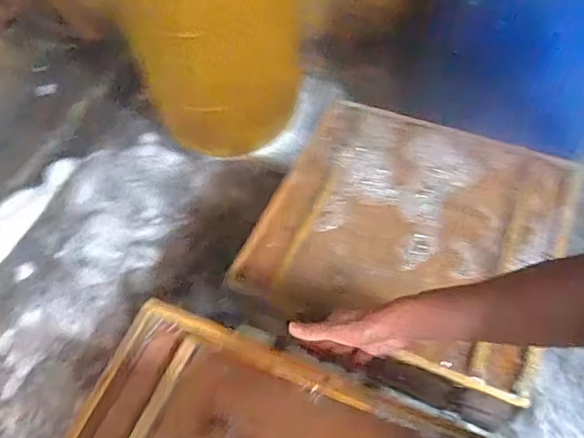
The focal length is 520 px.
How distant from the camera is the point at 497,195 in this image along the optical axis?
109.3 cm

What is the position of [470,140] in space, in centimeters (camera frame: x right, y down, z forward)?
(39.9, -17.7, 118.8)

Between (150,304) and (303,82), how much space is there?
1.90 meters

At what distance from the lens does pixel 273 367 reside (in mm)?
714

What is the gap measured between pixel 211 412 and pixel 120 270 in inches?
52.59

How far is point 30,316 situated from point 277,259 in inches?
47.26

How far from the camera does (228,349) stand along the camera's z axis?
0.72 metres

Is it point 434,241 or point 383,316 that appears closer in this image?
point 383,316

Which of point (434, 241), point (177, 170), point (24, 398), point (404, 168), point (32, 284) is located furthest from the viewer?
point (177, 170)

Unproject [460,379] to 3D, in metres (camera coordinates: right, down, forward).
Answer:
(0.280, 0.267, 0.879)

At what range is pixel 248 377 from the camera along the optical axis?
2.318ft

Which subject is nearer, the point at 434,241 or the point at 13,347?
the point at 434,241

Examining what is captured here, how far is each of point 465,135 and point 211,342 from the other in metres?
0.78

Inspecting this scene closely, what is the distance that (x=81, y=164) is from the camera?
2.23 metres

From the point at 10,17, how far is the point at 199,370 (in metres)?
2.46

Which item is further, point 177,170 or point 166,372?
point 177,170

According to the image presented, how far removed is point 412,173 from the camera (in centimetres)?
113.3

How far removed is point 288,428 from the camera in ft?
2.23

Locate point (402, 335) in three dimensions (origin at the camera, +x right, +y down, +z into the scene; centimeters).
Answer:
(13.4, 14.2, 64.2)

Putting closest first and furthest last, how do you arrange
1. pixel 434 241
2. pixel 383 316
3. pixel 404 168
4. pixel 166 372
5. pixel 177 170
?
pixel 383 316
pixel 166 372
pixel 434 241
pixel 404 168
pixel 177 170

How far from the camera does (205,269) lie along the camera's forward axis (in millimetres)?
1786

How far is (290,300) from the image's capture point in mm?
962

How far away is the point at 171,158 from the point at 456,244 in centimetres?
141.4
